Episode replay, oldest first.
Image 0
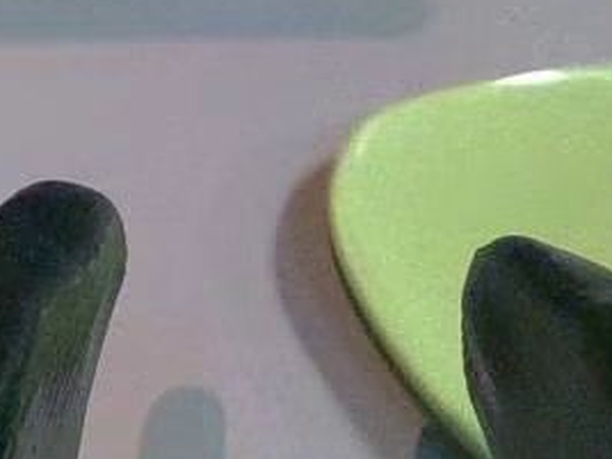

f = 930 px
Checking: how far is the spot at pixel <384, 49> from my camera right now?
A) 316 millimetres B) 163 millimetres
A
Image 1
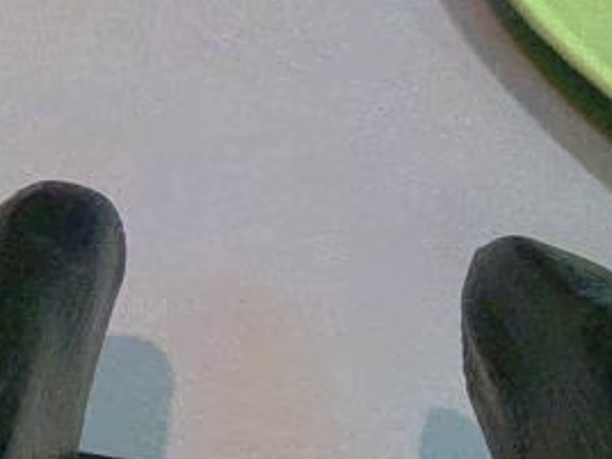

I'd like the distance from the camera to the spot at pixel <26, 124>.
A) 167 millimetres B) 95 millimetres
A
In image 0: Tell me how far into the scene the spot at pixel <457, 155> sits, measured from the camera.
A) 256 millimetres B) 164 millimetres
A
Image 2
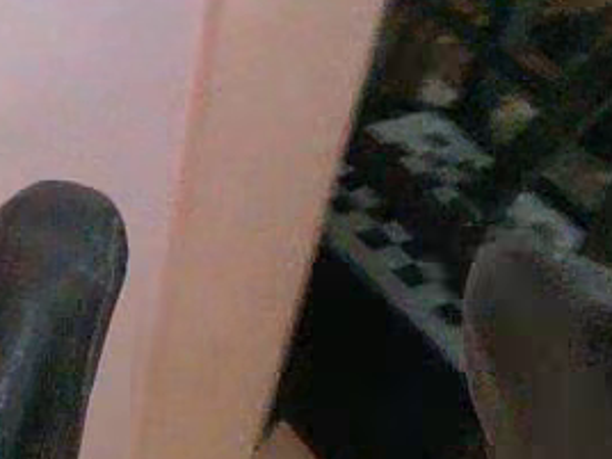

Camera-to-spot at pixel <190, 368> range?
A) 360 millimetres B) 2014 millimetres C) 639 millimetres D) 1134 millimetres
C
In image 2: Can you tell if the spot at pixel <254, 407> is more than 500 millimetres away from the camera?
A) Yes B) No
A
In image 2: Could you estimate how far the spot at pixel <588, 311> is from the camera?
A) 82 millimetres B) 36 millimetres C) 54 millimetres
A
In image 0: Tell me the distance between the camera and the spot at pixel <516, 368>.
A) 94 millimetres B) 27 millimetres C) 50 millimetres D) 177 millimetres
A
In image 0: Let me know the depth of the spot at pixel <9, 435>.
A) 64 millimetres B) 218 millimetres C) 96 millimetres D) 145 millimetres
A
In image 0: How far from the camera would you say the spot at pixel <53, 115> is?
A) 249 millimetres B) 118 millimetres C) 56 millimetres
A
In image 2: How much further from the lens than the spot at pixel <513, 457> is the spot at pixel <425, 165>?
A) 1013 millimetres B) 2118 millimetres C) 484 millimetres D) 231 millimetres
A
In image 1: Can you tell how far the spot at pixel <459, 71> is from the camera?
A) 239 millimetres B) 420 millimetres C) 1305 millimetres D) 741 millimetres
A
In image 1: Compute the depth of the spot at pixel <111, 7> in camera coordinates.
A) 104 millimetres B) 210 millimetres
B
